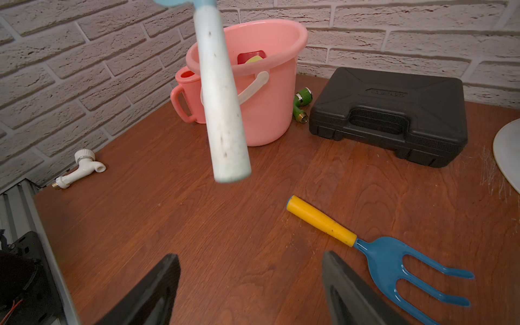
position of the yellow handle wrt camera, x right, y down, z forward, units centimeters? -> (7.2, 6.8, 28.4)
